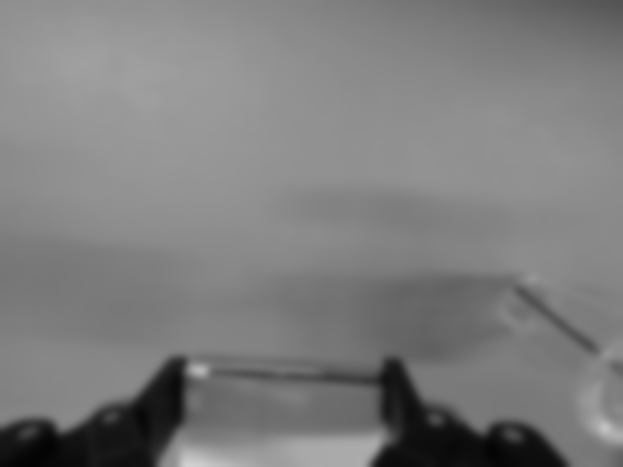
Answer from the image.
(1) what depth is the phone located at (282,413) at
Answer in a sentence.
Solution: The depth is 135 mm.
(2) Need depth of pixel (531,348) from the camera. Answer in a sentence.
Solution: The depth is 416 mm.
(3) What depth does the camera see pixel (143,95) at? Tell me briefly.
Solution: Maybe 319 mm.
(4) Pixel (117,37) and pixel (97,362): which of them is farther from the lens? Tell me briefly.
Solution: Farther: pixel (97,362)
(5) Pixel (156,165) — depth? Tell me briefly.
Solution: About 334 mm.
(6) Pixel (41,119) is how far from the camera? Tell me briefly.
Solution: About 317 mm from the camera.
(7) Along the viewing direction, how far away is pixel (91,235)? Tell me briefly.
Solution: 344 mm from the camera.
